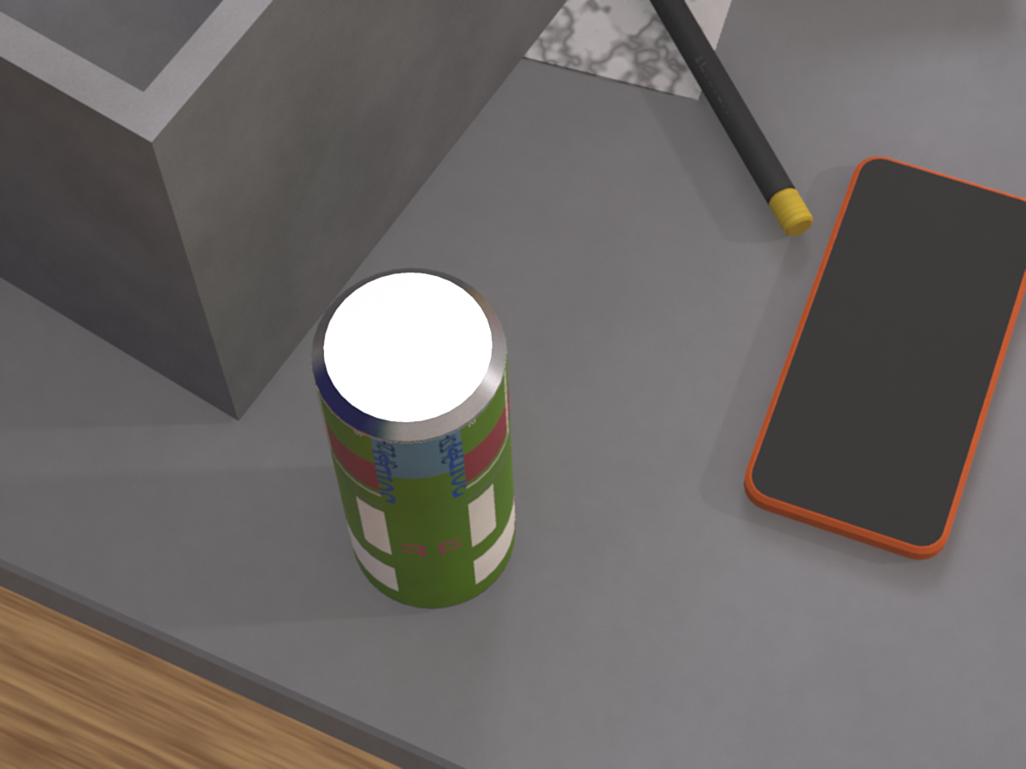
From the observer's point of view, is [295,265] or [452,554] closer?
[452,554]

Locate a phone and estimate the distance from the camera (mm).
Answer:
(894, 360), 712 mm

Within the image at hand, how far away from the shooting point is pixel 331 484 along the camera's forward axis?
70.5cm

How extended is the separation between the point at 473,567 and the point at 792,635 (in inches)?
4.14

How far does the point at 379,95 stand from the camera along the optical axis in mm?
680

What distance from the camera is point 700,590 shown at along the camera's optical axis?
686 millimetres

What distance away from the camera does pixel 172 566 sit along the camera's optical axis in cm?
69.3

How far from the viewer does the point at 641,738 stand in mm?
664

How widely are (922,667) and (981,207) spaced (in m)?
0.167

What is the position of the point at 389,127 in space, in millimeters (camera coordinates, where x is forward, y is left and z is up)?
(701, 40, 84)

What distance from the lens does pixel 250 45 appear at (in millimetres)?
585

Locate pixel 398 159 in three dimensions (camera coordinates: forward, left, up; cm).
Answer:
(72.1, 3.9, 7.6)

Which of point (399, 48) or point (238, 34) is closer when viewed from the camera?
point (238, 34)

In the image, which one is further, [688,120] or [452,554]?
[688,120]

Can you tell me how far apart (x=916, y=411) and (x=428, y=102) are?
7.57 inches

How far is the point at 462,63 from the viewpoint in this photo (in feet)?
2.390

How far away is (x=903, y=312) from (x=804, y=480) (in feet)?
0.236

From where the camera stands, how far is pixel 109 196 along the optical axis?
61.3 cm
